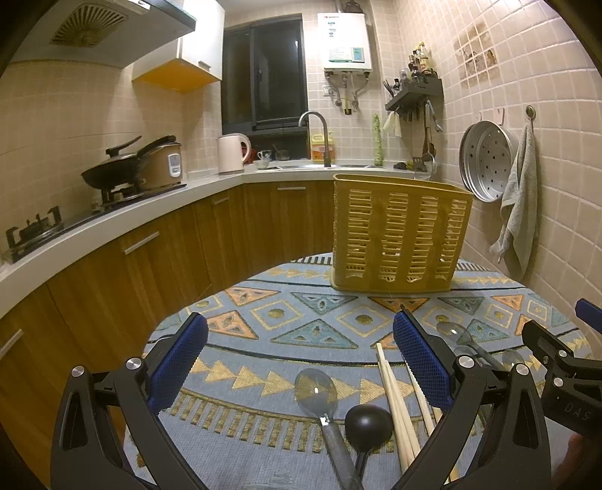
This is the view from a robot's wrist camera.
The camera sees the patterned tablecloth at (286, 324) at a depth of 25 cm.
Measured from the camera, the black ladle at (367, 420) is 13 cm away.
From where the picture was taken, the yellow slotted utensil basket at (399, 234) is about 26 cm away.
In this image, the depth of the kitchen counter at (124, 222) is roughly 43 cm.
